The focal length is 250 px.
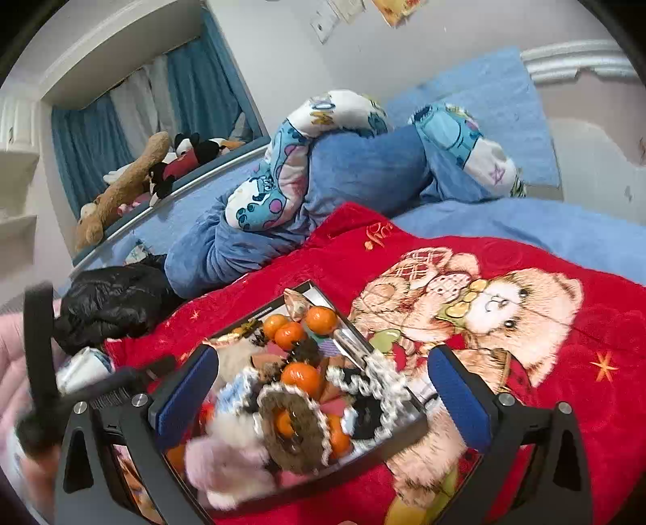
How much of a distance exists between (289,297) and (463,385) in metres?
0.335

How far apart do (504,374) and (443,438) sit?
7.4 cm

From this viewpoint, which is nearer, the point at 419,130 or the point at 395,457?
the point at 395,457

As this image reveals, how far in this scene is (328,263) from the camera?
49.9cm

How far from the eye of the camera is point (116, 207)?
1015 millimetres

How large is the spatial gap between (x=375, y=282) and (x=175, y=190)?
1.186 meters

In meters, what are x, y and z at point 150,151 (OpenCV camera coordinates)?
(-0.922, -0.660, 0.982)

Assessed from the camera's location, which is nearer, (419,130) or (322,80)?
(419,130)

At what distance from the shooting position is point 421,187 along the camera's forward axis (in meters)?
0.624

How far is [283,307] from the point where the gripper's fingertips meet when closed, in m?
0.295

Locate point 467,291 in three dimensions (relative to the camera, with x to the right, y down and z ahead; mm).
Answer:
(174, 21, 262)

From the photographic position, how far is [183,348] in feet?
1.594

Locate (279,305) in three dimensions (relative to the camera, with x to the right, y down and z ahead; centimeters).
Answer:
(-7.3, 5.3, 41.9)

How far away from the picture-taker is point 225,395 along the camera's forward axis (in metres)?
0.214

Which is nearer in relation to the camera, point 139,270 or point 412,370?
point 412,370

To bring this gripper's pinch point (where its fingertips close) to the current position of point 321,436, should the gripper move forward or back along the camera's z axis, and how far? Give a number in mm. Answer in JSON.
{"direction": "forward", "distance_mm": 20}

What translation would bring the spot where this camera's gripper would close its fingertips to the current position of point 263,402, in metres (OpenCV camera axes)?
(-0.049, 0.068, 0.050)

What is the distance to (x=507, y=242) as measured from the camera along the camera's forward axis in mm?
275

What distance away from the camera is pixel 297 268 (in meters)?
0.557

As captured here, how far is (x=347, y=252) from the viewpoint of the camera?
1.661 ft

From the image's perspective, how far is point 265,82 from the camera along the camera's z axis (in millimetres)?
1039

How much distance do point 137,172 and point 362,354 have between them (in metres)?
1.434

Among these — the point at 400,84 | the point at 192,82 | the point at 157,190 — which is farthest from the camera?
the point at 192,82

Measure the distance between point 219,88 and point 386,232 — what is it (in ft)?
6.281

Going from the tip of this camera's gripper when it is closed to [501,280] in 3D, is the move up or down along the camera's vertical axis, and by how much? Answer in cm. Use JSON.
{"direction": "up", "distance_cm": 2.9}

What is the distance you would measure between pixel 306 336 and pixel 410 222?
1.165ft

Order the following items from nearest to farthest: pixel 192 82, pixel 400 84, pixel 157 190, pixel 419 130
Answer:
pixel 419 130 → pixel 400 84 → pixel 157 190 → pixel 192 82
